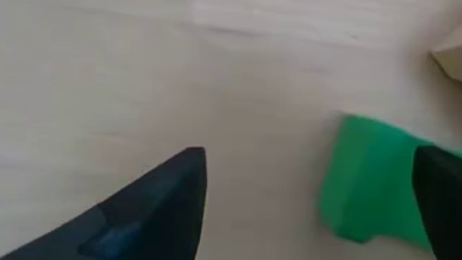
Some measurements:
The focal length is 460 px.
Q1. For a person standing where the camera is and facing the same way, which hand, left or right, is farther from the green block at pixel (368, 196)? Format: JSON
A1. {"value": "left"}

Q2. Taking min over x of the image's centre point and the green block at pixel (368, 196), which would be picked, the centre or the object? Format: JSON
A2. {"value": "the centre"}

